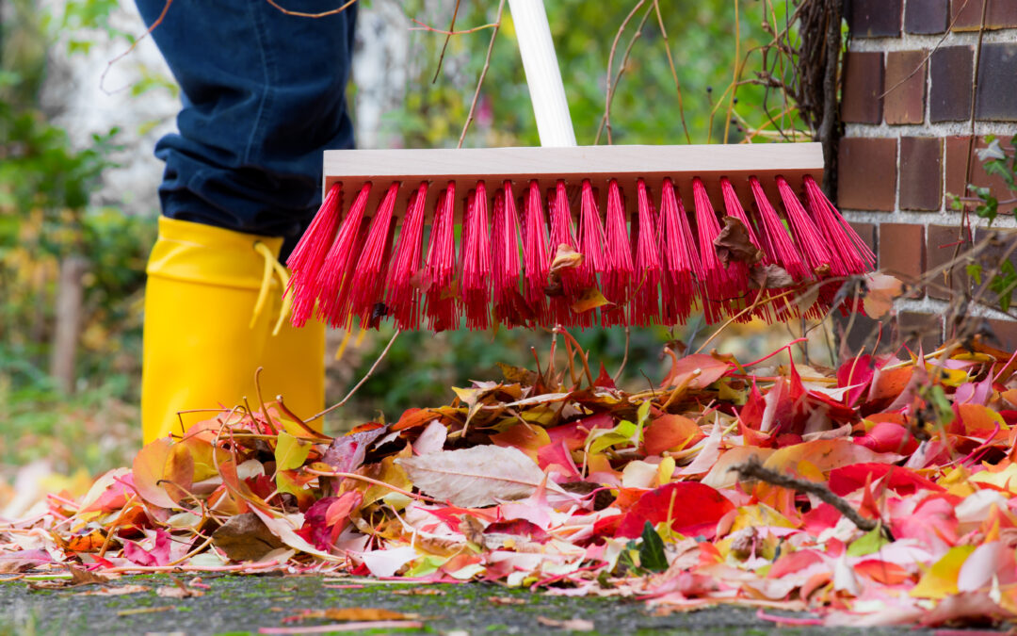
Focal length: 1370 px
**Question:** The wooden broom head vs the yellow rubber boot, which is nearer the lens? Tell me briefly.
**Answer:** The wooden broom head, it seems.

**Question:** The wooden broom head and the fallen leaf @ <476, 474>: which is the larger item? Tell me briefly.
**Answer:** The wooden broom head, I'd say.

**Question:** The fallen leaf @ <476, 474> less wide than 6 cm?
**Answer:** yes

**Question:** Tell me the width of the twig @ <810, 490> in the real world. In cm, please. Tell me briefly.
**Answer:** Around 0.8 cm, I'd say.

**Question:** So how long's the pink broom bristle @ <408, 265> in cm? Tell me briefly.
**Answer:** Somewhere around 12.2 cm.

